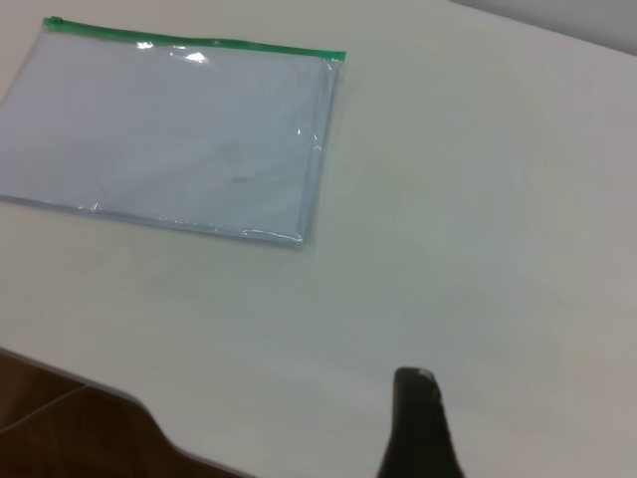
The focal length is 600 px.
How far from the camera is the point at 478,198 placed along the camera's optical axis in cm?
56.5

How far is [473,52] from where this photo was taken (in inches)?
26.09

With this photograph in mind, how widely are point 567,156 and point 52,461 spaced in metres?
1.040

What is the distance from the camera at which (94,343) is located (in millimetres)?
469

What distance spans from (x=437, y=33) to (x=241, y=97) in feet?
0.772

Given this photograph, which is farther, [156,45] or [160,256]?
[156,45]

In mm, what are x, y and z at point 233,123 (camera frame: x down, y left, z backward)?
(-117, 78, -591)

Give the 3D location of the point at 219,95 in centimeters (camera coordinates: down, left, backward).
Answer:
(-14.9, 9.4, -60.8)

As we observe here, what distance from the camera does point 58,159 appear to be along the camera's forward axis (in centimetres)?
55.4

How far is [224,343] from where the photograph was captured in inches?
18.76

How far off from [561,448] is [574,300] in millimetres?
128

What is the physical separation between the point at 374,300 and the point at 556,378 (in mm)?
155

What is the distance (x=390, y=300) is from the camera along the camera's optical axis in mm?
506

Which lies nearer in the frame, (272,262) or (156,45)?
(272,262)

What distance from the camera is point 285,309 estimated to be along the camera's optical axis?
0.495m

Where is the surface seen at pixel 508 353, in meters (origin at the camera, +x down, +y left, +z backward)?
(0.088, -0.157, -0.491)

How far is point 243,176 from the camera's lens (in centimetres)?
56.0

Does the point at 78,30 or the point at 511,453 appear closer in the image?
the point at 511,453

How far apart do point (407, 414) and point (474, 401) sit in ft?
1.282

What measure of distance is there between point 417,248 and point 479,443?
168mm

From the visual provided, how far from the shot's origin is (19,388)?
3.946 ft
